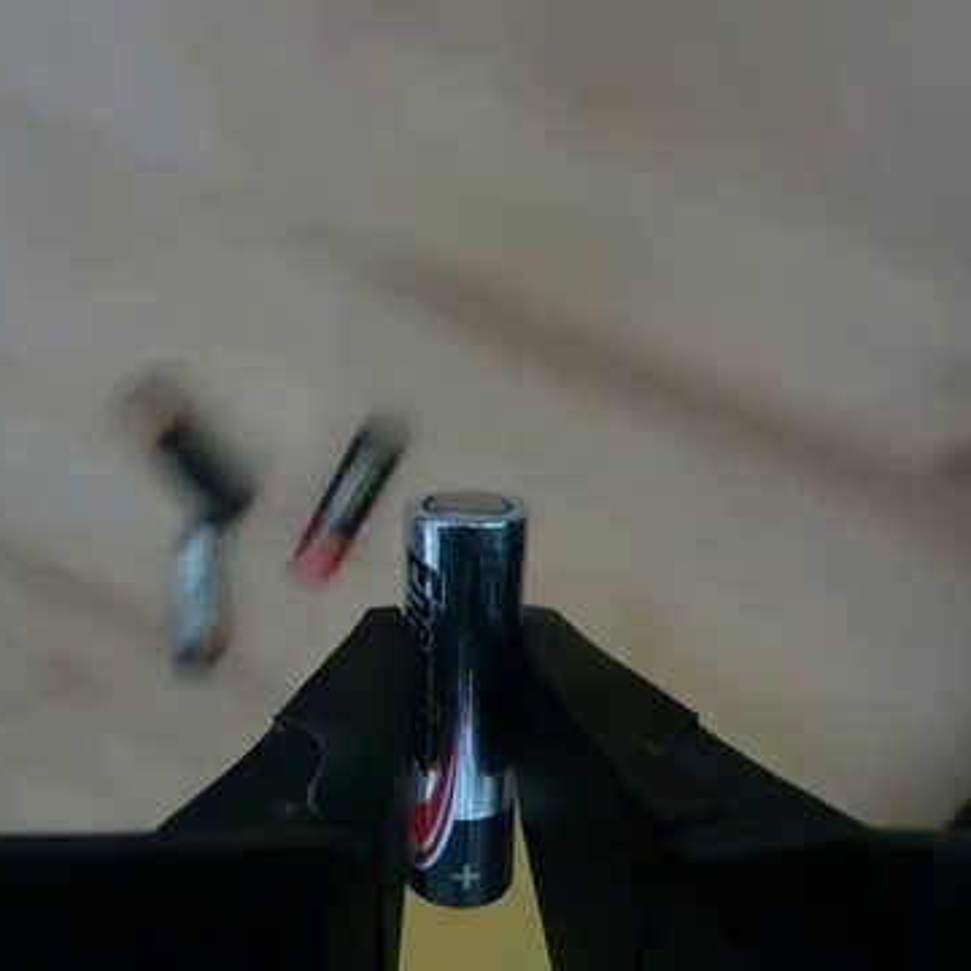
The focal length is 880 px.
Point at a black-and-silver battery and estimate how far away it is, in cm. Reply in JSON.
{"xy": [459, 672], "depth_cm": 9.3}
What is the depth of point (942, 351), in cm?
20.5
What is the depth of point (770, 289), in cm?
20.8
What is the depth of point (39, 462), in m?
0.28
